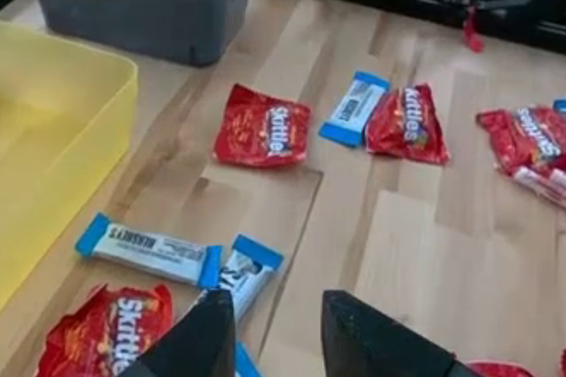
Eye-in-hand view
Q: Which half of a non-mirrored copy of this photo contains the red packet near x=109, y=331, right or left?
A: left
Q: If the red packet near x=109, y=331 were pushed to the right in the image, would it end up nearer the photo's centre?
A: yes
